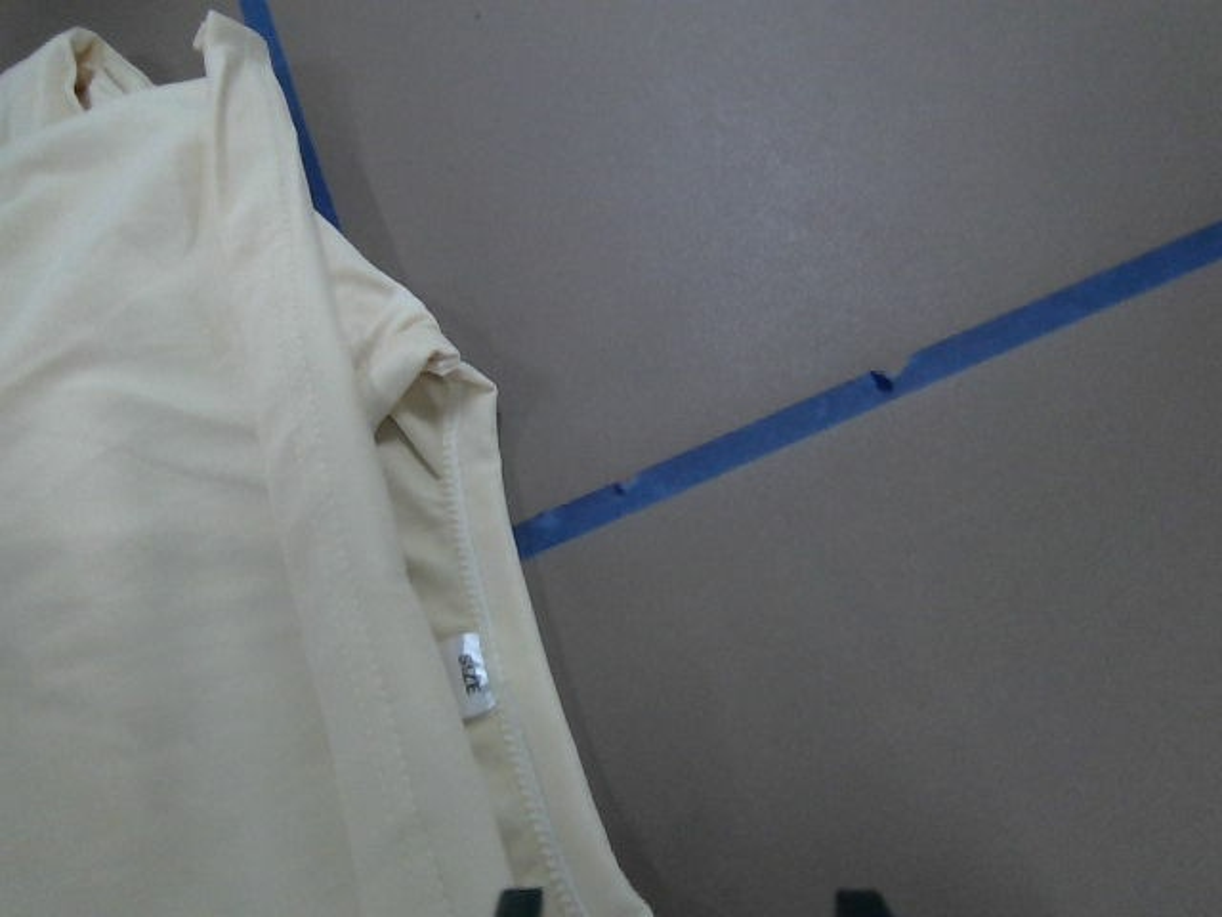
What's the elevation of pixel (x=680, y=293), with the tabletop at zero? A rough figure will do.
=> Approx. 0 cm.
